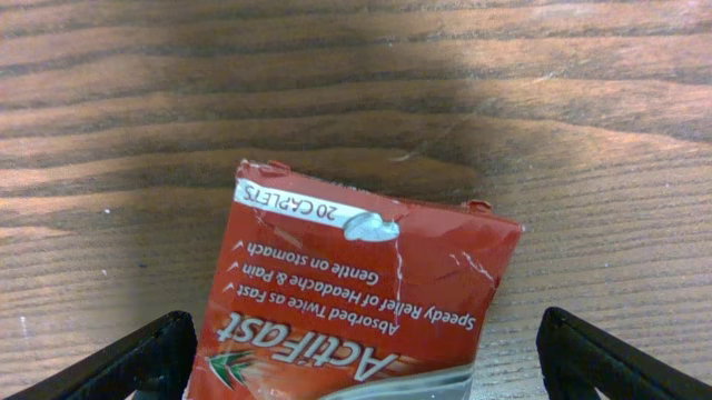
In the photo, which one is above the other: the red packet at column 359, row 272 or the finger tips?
the red packet at column 359, row 272
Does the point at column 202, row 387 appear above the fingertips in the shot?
no
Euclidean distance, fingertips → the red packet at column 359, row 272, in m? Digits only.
0.023
